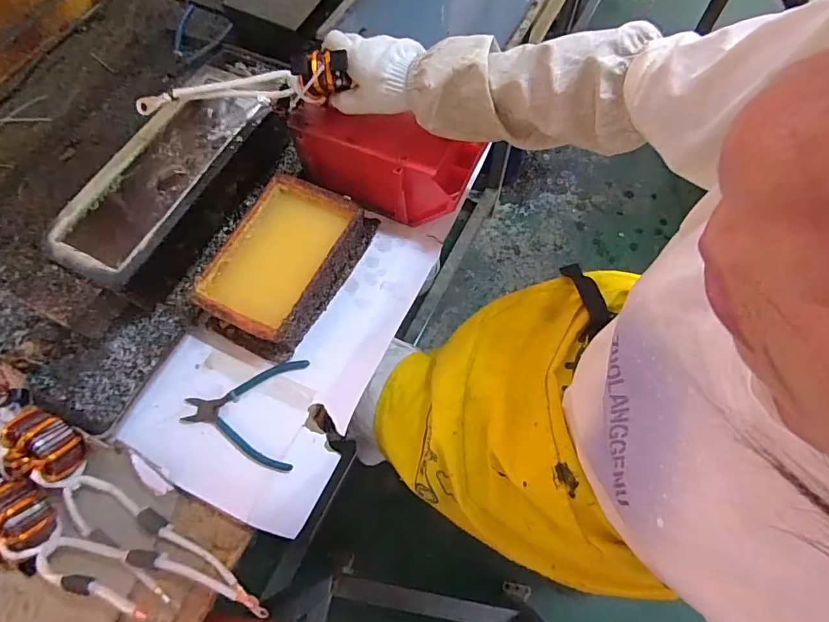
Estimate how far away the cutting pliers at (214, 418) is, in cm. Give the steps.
Edge pixels: (180, 421), (309, 362)
True size across the view ≈ 16.7 cm
Size in pixels = √((309 − 180)² + (421 − 362)²) = 142 px
Focal length ≈ 450 px
Depth = focal length × true size ÷ size in pixels = 450 × 16.7 ÷ 142 = 52.9 cm
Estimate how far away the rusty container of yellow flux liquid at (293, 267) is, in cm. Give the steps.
Edge pixels: (336, 193), (229, 339)
True size across the view ≈ 22.9 cm
Size in pixels = √((336 − 229)² + (339 − 193)²) = 181 px
Depth = focal length × true size ÷ size in pixels = 450 × 22.9 ÷ 181 = 56.9 cm
